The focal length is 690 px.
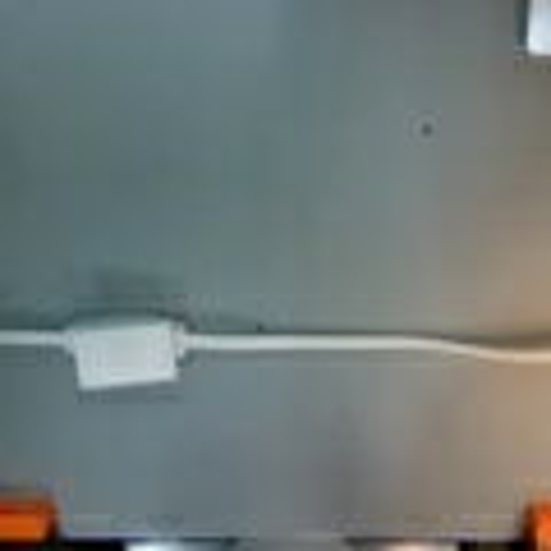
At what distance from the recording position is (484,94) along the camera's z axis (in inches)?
11.92

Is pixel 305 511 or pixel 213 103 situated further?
pixel 305 511

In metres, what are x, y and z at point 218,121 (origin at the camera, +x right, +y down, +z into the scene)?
(-0.035, -0.078, 0.309)

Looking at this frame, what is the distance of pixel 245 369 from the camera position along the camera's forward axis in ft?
1.168

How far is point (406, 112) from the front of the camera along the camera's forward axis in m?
0.306

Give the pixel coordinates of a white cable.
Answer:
(346, 342)

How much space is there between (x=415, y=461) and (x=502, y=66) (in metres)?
0.203

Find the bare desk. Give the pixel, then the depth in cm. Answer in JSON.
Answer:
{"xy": [277, 149], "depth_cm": 31.3}

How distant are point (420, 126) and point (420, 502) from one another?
204 mm

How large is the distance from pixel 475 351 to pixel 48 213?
21.4 centimetres

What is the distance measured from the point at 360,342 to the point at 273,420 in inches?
2.54

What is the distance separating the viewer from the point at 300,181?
1.042 feet

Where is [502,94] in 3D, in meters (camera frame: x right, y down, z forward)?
(0.088, -0.088, 0.303)

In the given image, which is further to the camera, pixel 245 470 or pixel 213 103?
pixel 245 470

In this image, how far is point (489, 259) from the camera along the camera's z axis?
0.330 metres

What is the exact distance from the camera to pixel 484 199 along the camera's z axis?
0.320 meters

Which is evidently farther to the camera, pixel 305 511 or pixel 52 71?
pixel 305 511

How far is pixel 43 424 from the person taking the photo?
369 millimetres

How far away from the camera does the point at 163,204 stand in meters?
0.323
